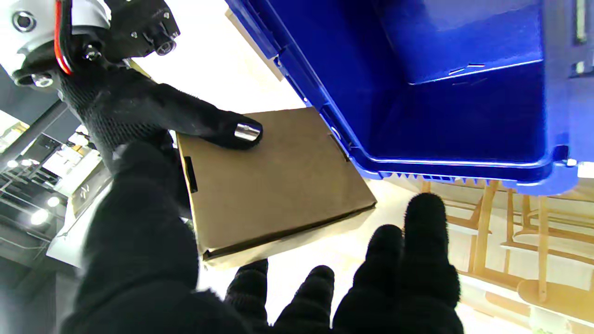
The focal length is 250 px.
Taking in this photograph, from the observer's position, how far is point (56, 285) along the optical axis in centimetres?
326.3

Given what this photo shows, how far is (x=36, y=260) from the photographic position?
3536 millimetres

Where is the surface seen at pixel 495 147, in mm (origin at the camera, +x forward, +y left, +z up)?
(227, -184, 27)

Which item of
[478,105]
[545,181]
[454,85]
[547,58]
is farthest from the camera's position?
[454,85]

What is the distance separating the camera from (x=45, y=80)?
0.168 m

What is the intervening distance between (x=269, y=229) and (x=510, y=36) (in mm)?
303

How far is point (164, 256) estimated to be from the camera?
66 millimetres

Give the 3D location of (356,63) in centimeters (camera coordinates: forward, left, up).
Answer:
(28.4, -7.3, 12.8)

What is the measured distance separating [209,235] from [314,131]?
0.109 meters

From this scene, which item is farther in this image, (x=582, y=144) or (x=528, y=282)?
(x=528, y=282)

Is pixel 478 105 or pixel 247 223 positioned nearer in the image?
pixel 247 223

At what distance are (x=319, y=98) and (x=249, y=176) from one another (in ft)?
0.471

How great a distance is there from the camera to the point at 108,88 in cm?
16.2

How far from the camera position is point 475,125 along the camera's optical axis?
0.830 feet

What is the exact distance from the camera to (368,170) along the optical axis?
311 millimetres

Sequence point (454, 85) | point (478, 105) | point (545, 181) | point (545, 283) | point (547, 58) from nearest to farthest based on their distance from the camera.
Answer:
point (547, 58)
point (545, 181)
point (478, 105)
point (454, 85)
point (545, 283)

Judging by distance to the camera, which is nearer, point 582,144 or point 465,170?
point 582,144

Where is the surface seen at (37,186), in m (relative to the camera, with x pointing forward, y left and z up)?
(3.667, 3.726, -0.133)

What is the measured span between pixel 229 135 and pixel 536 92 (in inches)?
11.16

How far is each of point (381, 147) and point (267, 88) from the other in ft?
1.026

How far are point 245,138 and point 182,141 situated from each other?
4.1cm

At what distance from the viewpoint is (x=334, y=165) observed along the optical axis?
0.178 meters

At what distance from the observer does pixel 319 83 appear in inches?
10.03
